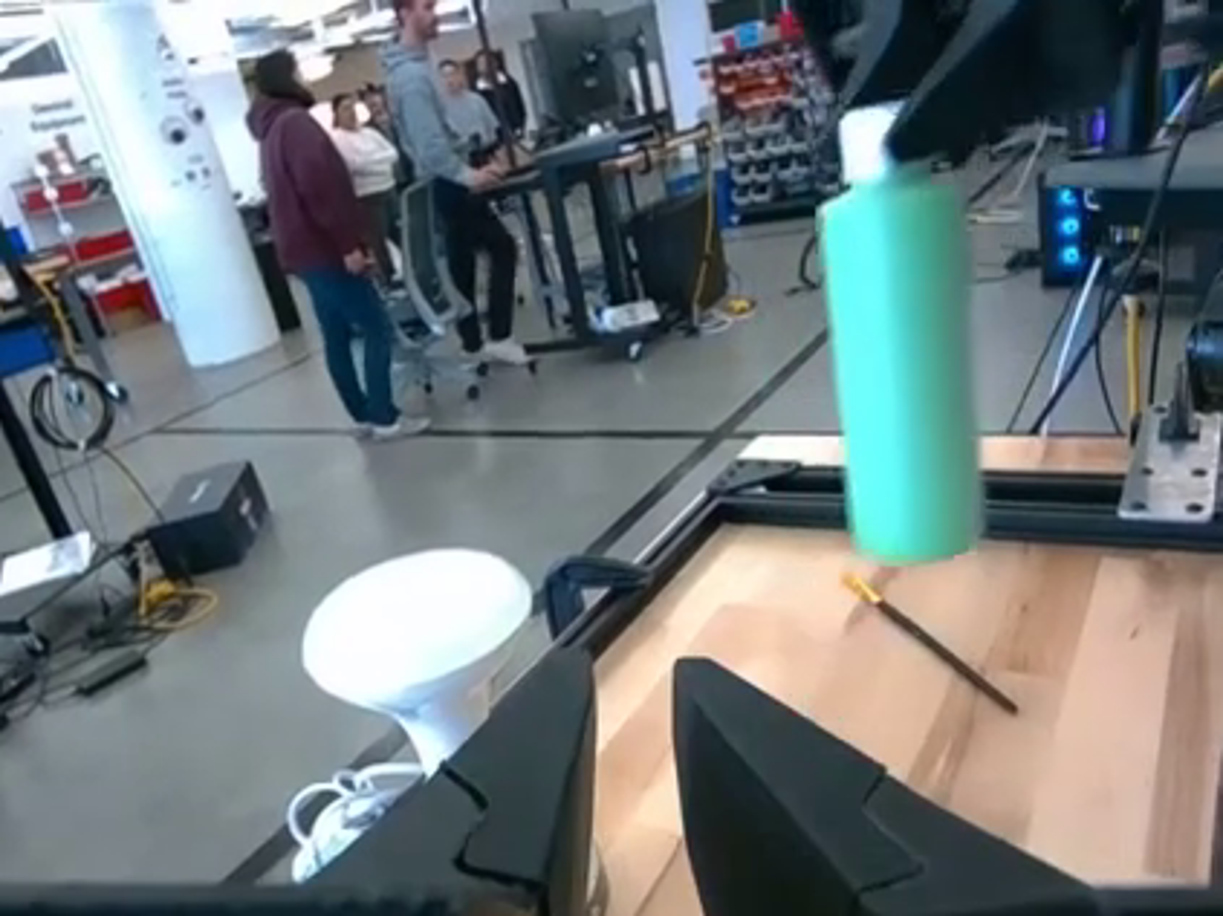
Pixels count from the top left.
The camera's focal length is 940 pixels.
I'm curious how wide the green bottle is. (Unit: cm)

4.9 centimeters

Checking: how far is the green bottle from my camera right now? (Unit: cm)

30.9 centimeters

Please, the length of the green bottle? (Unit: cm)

15.8 centimeters

